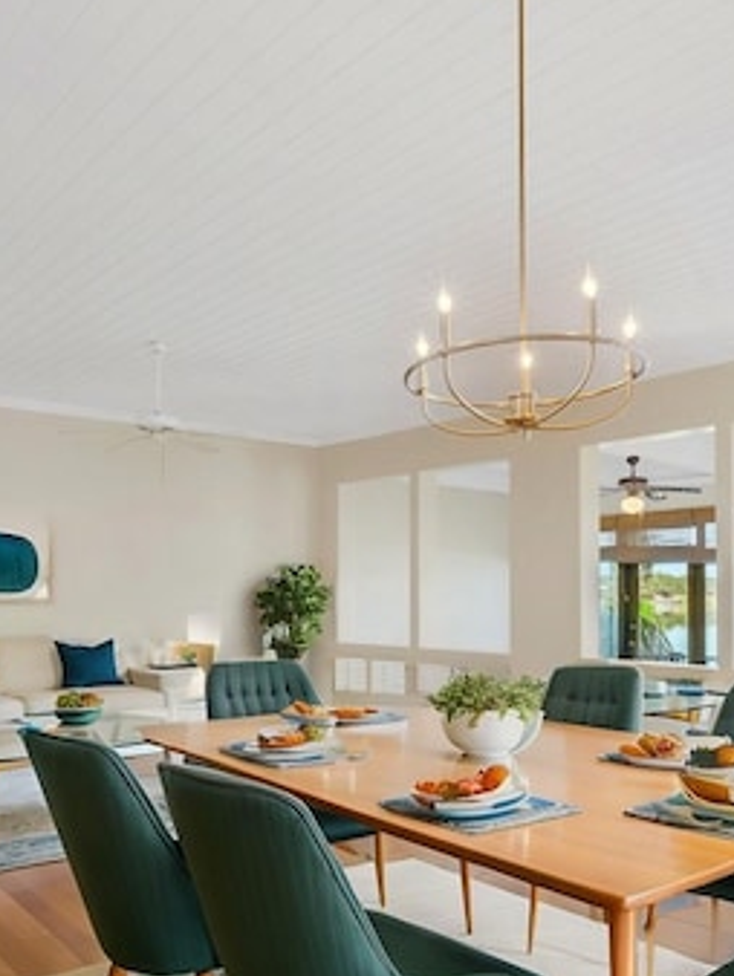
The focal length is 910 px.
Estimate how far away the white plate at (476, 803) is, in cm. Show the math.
Opposite edges: (413, 805), (527, 797)
True size ≈ 22.6 cm
Size in the image = √((527 - 413)² + (805 - 797)²) = 114 px
Distance from the camera = focal length · true size / size in the image = 910 · 22.6 / 114 = 180.4 cm
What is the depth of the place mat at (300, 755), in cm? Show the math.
Opposite edges: (222, 750), (362, 755)
True size ≈ 37.2 cm
Size in the image = √((362 - 222)² + (755 - 750)²) = 140 px
Distance from the camera = focal length · true size / size in the image = 910 · 37.2 / 140 = 241.8 cm
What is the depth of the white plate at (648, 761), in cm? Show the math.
Opposite edges: (600, 759), (685, 764)
True size ≈ 21.4 cm
Size in the image = √((685 - 600)² + (764 - 759)²) = 85 px
Distance from the camera = focal length · true size / size in the image = 910 · 21.4 / 85 = 229.1 cm
